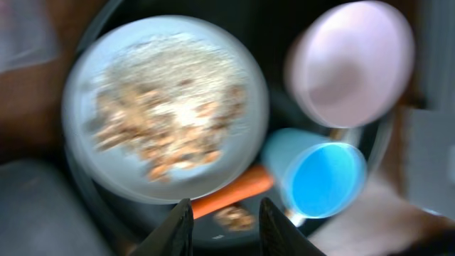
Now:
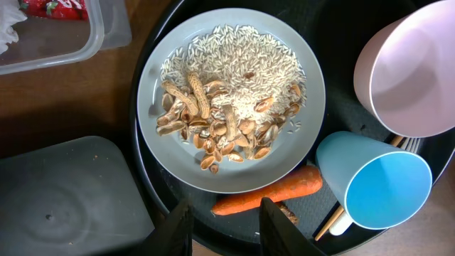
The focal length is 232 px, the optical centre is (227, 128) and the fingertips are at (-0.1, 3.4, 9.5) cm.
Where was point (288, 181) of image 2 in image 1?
[240, 182]
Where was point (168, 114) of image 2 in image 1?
[108, 128]
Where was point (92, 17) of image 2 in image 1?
out of view
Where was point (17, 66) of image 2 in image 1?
out of view
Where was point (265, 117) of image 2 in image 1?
[209, 122]
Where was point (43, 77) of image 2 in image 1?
out of view
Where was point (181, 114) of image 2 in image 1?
[123, 127]
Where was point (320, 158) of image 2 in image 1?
[269, 155]
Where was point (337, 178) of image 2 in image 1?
[283, 173]
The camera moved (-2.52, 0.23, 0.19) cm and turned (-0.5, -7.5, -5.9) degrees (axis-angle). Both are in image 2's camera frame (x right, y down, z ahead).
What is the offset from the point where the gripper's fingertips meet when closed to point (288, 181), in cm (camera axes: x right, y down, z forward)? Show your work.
In image 1: (240, 182)
Lens distortion: small
Corrected for the turn = (240, 182) rotated by (0.5, 7.5, 5.9) degrees = (265, 183)
Disparity in x = 265 - 288 = -23 px
Pixels from centre = 265 - 227 = 38 px
Depth = (focal length × move right - pixels from centre × move ahead) / disparity = (232 × (-2.52) - 38 × 0.19) / (-23) = (-584.64 - 7.22) / (-23) = -591.86 / (-23) = 25.7 cm
Right of the camera = (x - centre x) × depth / focal length = (288 - 227) × 25.7 / 232 = 6.8 cm
Down from the camera = (y - centre y) × depth / focal length = (181 - 128) × 25.7 / 232 = 5.9 cm
Offset = (right, down, depth) - fingertips = (6.8, 5.9, 25.7) - (-0.1, 3.4, 9.5) = (6.9, 2.5, 16.2) cm
Between the fingers? no
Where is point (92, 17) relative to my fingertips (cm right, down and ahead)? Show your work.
In image 1: out of view, so can't triangulate
Estimated depth ≈ 12.8 cm
Right of the camera ≈ -7.6 cm
Down from the camera ≈ -6.2 cm
Offset = (right, down, depth) - fingertips = (-7.6, -6.2, 12.8) - (-0.1, 3.4, 9.5) = (-7.5, -9.6, 3.3) cm
Between the fingers? no
